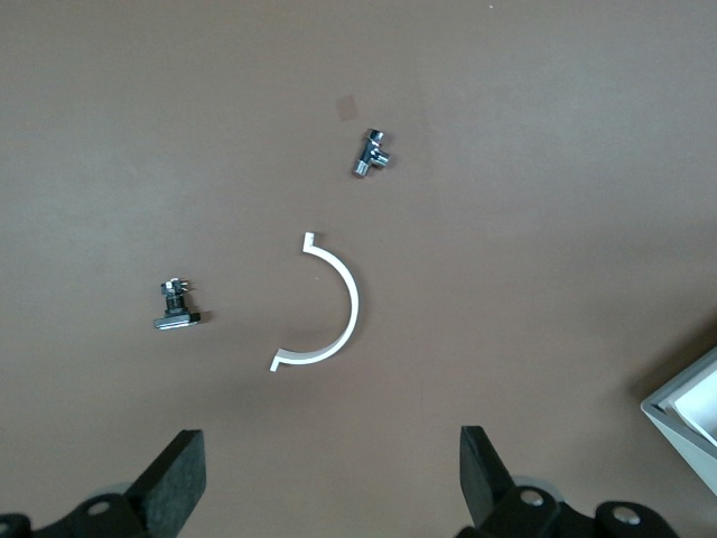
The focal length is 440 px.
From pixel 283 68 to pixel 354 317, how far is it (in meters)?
0.333

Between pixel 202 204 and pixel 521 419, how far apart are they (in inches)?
20.81

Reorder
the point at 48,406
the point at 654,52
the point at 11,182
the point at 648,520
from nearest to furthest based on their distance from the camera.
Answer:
the point at 648,520 → the point at 654,52 → the point at 11,182 → the point at 48,406

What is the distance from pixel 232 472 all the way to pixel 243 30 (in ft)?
1.985

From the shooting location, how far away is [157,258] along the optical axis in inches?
23.24

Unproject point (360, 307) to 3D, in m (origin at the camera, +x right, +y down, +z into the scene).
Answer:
(-0.002, 0.046, 0.590)

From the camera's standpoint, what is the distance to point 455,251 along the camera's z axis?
576 mm

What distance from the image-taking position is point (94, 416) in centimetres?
62.5

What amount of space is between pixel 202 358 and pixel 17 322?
0.881ft

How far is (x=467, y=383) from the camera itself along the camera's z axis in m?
0.600

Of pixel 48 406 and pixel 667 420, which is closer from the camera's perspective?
pixel 667 420

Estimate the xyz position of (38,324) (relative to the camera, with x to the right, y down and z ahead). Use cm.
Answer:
(-45.8, 7.2, 60.9)

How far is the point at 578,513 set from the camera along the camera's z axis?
0.353 feet

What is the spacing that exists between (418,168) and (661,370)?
0.431 m

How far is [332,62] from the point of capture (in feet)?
1.798

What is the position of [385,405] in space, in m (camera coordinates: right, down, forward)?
(0.034, 0.184, 0.608)

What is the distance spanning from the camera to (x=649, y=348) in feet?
1.919

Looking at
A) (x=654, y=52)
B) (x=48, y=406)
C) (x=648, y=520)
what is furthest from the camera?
(x=48, y=406)

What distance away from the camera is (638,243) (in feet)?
1.859

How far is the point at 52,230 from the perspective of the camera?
0.590 m

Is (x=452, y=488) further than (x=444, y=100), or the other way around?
(x=452, y=488)

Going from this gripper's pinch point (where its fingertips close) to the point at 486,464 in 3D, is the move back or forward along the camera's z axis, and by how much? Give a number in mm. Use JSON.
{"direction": "back", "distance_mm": 43}

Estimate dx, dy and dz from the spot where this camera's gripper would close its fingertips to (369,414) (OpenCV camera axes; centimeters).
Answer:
(2.0, 13.5, 44.7)

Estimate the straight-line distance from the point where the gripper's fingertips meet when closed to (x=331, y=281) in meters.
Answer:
0.427

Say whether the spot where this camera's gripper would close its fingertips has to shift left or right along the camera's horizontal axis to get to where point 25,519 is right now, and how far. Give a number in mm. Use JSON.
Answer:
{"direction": "left", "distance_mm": 69}

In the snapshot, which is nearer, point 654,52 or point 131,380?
point 654,52

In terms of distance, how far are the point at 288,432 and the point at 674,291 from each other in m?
0.562
